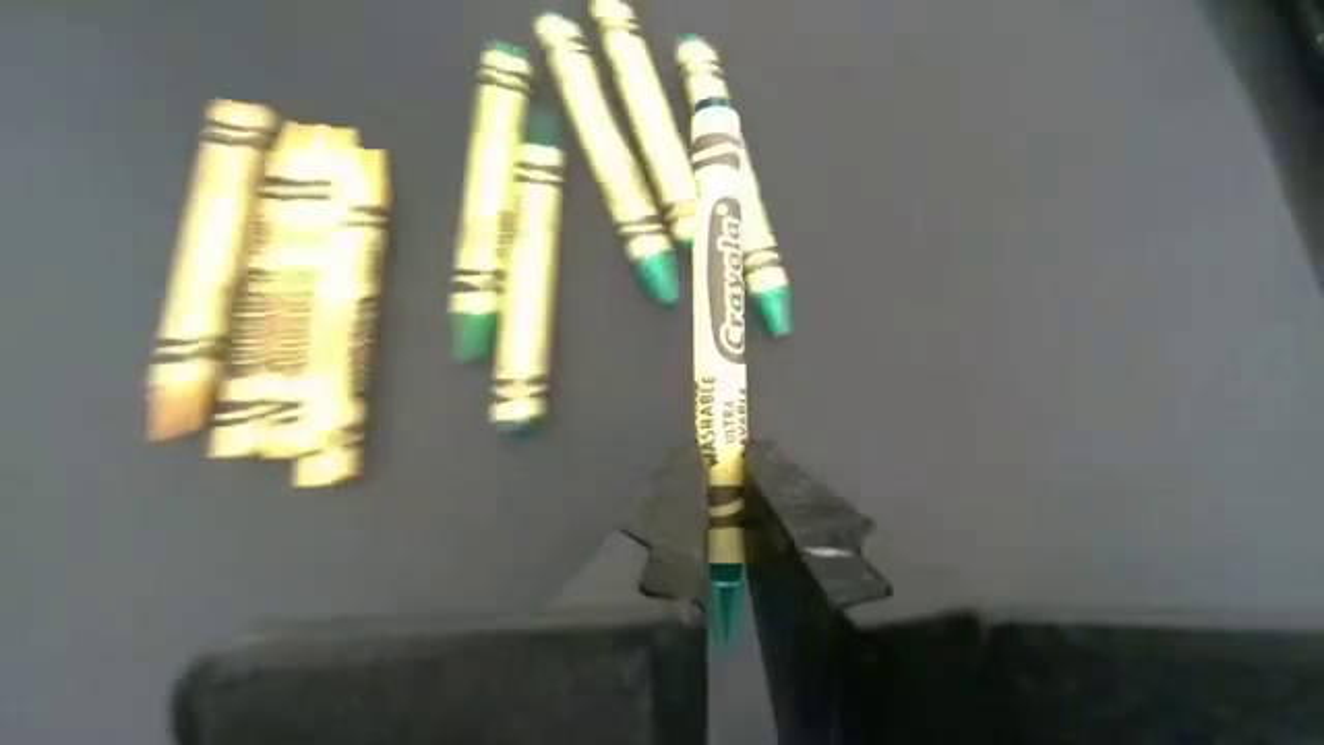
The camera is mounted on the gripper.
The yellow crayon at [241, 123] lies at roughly 18.7 cm from the camera.
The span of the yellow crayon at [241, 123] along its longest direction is 9.4 cm.
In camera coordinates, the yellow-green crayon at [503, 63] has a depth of 19.5 cm.
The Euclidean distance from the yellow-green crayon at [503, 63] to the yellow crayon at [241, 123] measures 7.5 cm.
